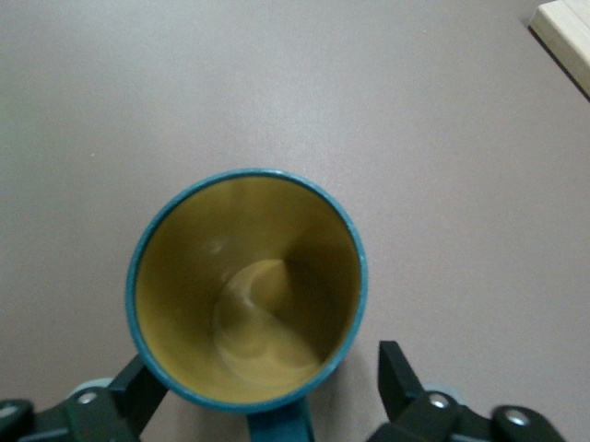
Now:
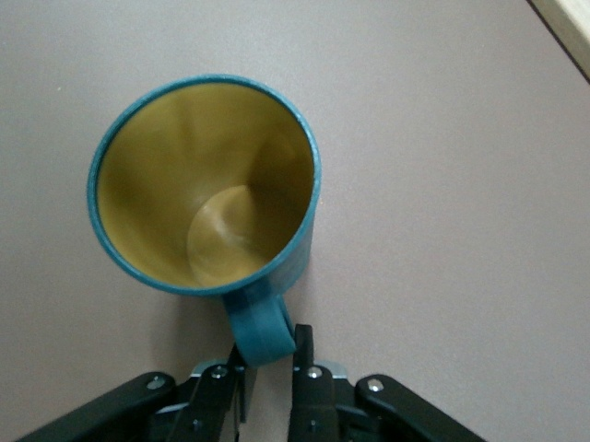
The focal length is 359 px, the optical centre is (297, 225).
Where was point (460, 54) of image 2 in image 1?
[490, 121]
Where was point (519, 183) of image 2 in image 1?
[559, 261]
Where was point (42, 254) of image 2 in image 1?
[62, 323]
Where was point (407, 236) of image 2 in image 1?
[436, 317]
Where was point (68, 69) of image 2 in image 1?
[103, 135]
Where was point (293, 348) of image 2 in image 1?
moved
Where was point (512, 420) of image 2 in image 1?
out of view
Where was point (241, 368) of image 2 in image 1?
on the gripper
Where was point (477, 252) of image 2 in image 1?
[515, 338]
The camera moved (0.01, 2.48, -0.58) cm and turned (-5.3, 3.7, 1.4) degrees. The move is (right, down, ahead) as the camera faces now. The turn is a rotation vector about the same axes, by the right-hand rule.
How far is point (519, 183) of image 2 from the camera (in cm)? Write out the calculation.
Same point in image 1: (559, 261)
Lens distortion: small
Corrected for the turn = (559, 261) rotated by (5.3, -3.7, -1.4) degrees = (524, 221)
Disparity in y = 221 - 183 = 38 px
Pixels from centre = 221 - 225 = -4 px
Depth = (focal length * move down - pixels from centre * move ahead) / disparity = (359 * 2.48 - (-4) * (-0.58)) / 38 = (890.32 - 2.32) / 38 = 888 / 38 = 23.4 cm
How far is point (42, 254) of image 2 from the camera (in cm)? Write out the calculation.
Same point in image 1: (62, 323)
Lens distortion: small
Corrected for the turn = (62, 323) rotated by (5.3, -3.7, -1.4) degrees = (35, 298)
Disparity in y = 298 - 254 = 44 px
Pixels from centre = 298 - 225 = 73 px
Depth = (focal length * move down - pixels from centre * move ahead) / disparity = (359 * 2.48 - 73 * (-0.58)) / 44 = (890.32 - (-42.34)) / 44 = 932.66 / 44 = 21.2 cm
